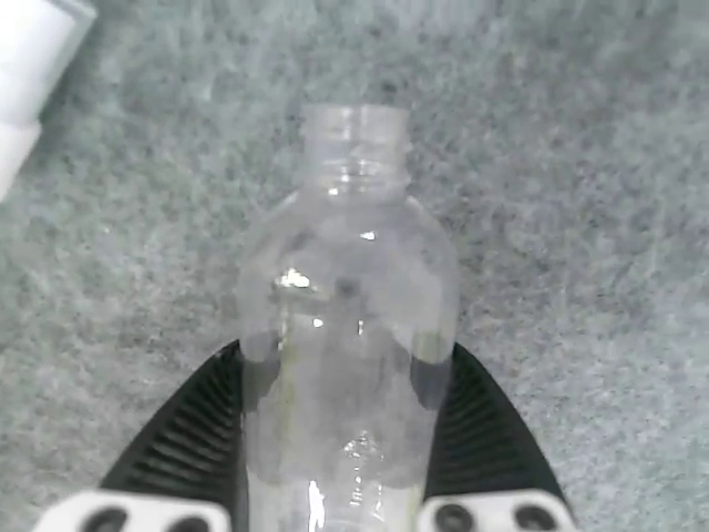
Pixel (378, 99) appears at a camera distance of 11 cm.
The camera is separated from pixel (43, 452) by 13 cm.
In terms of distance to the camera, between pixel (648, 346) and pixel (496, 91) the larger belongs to pixel (648, 346).
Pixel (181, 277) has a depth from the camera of 12 cm.
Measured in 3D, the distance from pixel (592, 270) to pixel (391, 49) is 7 cm.
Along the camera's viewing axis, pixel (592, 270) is 13 cm out.
